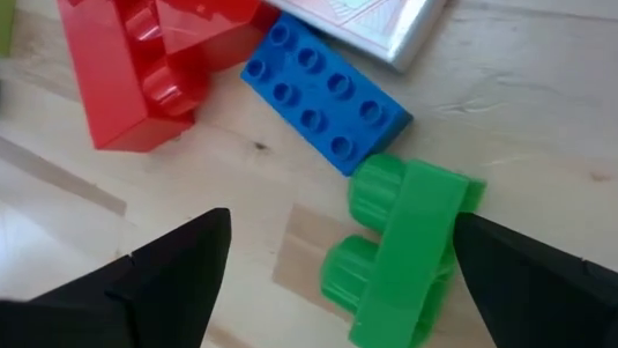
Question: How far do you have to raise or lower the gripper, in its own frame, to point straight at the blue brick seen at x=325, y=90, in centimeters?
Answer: 3.1 cm up.

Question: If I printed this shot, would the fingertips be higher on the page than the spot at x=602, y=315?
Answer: Yes.

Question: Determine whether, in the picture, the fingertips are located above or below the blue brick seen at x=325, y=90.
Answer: Below.

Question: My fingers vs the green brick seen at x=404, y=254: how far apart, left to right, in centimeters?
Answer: 2.0 cm right.

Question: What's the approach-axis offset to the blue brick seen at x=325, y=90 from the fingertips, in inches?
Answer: Around 1.7 in.

